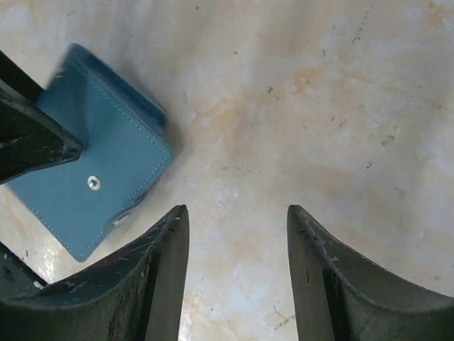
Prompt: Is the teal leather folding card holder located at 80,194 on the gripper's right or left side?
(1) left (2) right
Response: 1

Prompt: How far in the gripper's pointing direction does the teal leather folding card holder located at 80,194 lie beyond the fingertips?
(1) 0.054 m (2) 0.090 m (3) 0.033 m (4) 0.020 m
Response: 1

